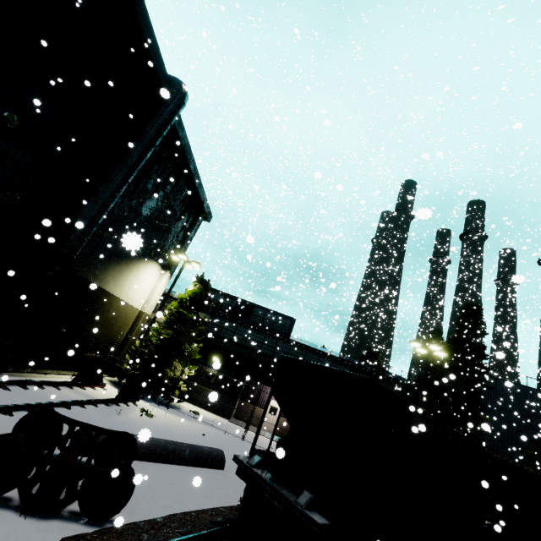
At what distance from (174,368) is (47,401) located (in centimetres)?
975

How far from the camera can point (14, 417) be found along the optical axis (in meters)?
7.85

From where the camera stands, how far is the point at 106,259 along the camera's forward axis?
630 inches

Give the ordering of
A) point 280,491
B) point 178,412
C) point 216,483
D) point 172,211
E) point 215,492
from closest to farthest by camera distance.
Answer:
point 280,491
point 215,492
point 216,483
point 178,412
point 172,211

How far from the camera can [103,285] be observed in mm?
16469

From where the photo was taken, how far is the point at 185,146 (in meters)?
18.1

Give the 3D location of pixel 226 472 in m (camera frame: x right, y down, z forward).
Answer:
(-1.71, 7.94, 10.66)

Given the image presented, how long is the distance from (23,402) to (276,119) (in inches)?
477

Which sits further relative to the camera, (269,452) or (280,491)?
(269,452)

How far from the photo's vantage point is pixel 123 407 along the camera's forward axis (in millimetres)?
13336

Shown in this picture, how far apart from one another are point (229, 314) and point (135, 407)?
14.3 metres

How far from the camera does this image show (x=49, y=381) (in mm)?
11750

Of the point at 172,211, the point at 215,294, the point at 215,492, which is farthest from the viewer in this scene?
the point at 215,294

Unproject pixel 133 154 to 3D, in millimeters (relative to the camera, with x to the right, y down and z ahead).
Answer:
(-6490, -5526, 12859)

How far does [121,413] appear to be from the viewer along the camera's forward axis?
40.9 feet

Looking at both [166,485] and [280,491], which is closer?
[280,491]

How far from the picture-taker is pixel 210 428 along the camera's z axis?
16.7 metres

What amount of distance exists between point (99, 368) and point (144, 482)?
9893 mm

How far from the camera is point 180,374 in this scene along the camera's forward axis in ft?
60.1

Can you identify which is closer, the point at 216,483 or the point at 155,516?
the point at 155,516

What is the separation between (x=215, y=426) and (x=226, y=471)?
7463 millimetres

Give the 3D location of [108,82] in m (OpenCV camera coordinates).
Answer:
(-6.83, -7.94, 11.41)

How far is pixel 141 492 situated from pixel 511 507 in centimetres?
1735
